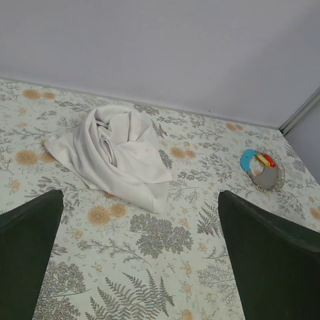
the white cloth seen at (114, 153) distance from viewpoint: 0.49 m.
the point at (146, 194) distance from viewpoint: 0.49 m.
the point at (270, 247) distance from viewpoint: 0.09 m.
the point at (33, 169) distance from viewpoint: 0.47 m.
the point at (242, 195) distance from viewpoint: 0.66 m.
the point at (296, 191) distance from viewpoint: 0.77 m.
